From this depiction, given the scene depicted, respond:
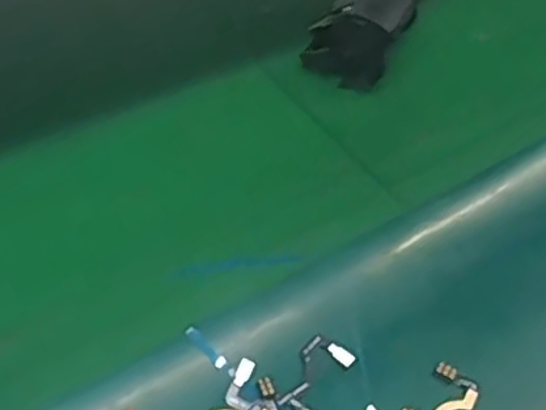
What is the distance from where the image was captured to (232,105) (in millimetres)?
411

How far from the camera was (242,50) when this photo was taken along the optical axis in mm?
641

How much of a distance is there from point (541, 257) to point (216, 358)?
0.15 m

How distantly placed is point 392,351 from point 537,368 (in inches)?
2.26

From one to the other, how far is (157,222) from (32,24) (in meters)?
0.29

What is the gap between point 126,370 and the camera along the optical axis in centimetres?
28.0

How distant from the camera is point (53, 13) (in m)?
0.58

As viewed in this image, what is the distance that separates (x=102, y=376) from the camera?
0.917 feet

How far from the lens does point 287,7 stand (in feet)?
2.13

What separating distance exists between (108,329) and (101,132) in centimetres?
14.8

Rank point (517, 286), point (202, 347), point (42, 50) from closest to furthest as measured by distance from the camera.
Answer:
1. point (202, 347)
2. point (517, 286)
3. point (42, 50)

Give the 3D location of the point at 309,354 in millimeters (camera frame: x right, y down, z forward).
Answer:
(14, 56, 289)

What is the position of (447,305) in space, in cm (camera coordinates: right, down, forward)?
(7.1, 4.1, 30.6)

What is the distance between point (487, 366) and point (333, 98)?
0.557 feet

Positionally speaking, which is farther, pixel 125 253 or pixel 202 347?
pixel 125 253

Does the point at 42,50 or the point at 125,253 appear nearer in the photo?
the point at 125,253

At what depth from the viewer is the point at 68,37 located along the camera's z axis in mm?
589

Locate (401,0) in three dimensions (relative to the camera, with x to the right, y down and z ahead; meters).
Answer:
(0.068, -0.109, 0.399)

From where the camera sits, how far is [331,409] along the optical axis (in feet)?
0.90

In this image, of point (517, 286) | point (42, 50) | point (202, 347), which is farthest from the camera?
point (42, 50)

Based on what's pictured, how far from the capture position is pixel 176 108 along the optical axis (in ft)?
1.38

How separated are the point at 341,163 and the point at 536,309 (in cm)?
11.7
